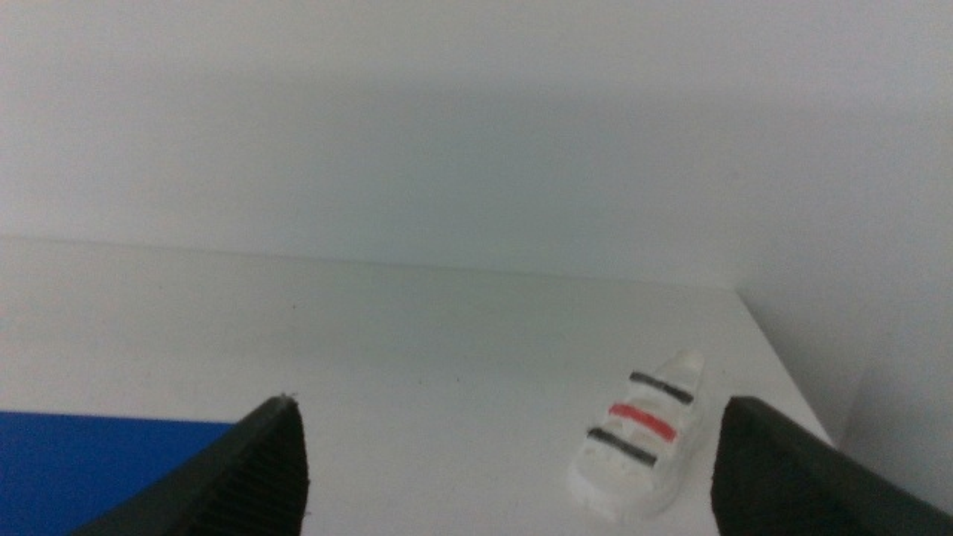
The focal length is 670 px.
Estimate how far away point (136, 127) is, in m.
0.618
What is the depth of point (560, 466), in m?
0.406
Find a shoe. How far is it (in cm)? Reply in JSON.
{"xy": [641, 438], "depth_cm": 38.8}
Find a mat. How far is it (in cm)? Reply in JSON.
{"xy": [103, 469], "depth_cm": 37.6}
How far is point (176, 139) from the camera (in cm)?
62.1
